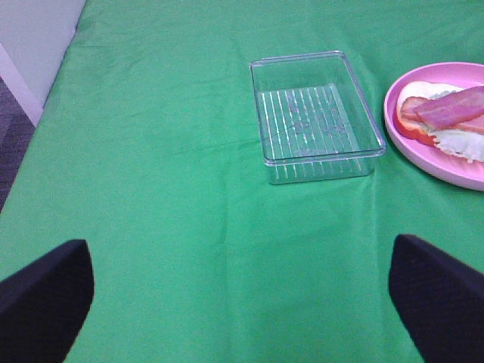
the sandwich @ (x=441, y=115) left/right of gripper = right
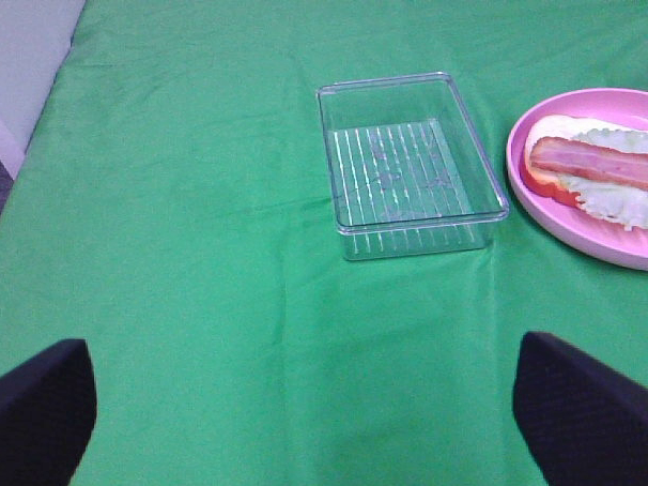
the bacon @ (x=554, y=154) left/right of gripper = right
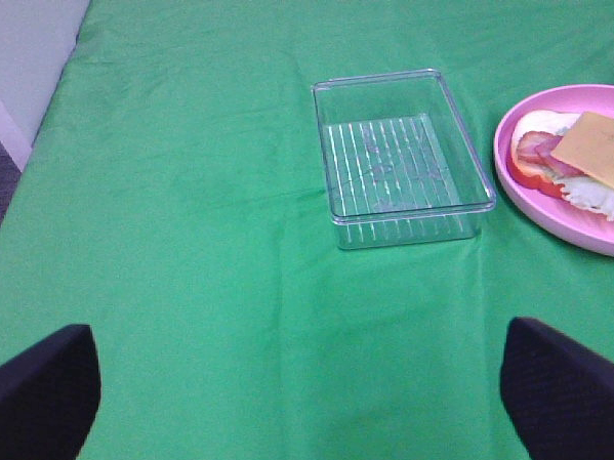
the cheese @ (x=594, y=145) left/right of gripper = right
